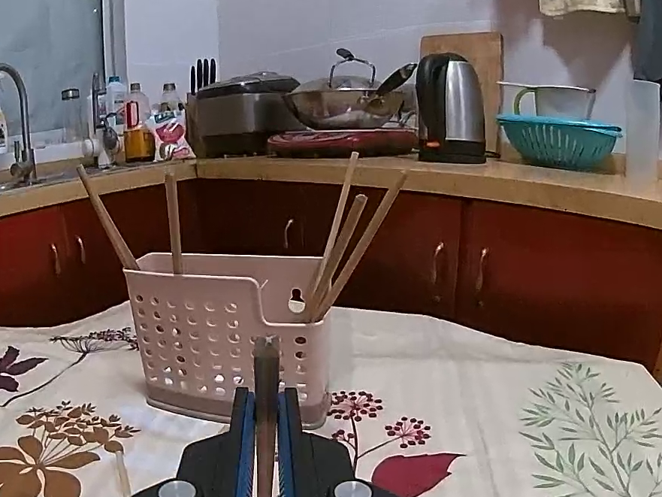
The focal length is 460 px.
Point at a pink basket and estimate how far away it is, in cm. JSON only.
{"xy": [201, 320], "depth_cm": 40.2}
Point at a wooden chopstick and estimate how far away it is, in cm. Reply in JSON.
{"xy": [393, 191], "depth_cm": 34.0}
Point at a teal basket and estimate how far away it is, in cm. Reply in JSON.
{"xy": [564, 143], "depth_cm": 77.7}
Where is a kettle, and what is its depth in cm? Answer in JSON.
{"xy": [447, 83], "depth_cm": 80.4}
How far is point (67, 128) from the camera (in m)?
1.524
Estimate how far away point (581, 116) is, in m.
0.807
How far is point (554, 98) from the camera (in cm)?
81.8
